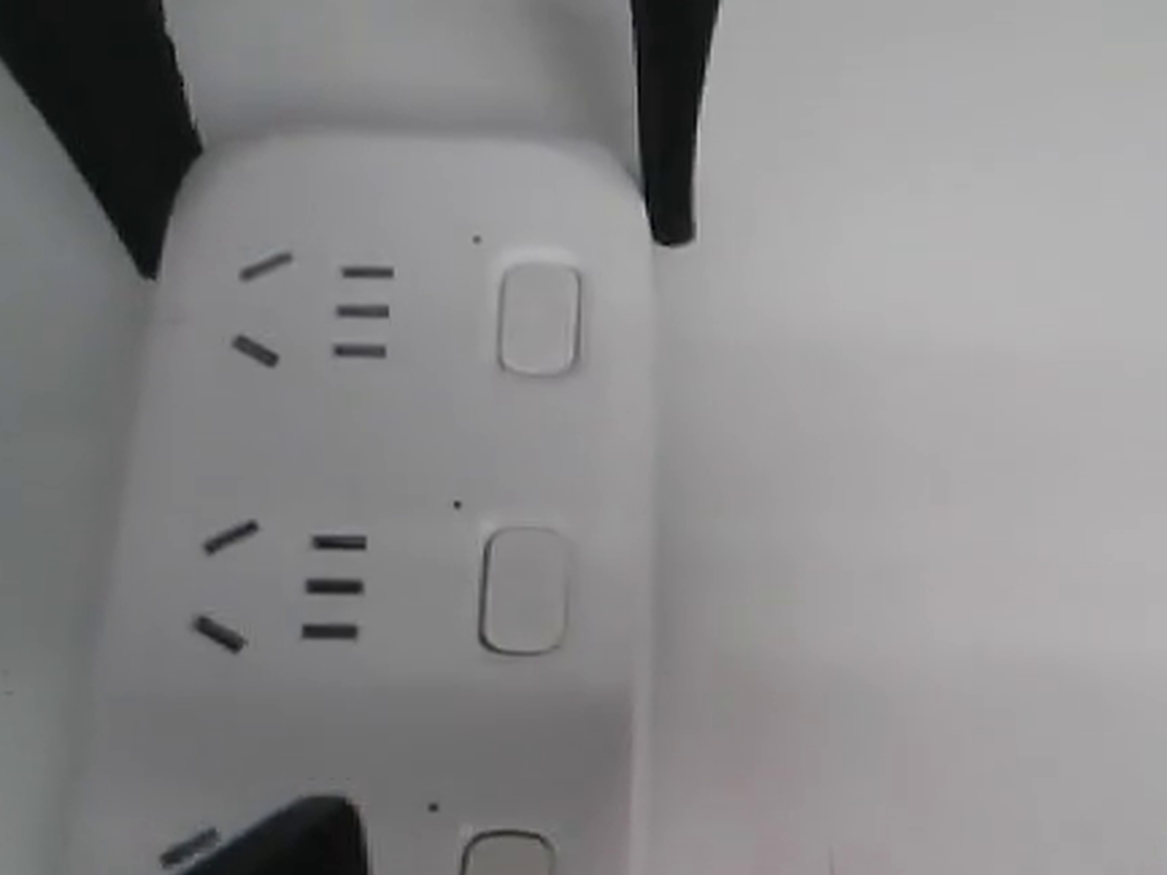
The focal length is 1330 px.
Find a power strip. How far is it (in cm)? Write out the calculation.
Location: (382, 587)
Edge pixels: (93, 708), (641, 724)
Span in pixels = √((641 − 93)² + (724 − 708)²) = 548 px
Actual span ≈ 7.1 cm
Depth = focal length × actual span / span in pixels = 1330 × 7.1 / 548 = 17.2 cm
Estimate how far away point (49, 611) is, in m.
0.208
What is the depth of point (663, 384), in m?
0.224
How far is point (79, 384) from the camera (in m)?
0.218
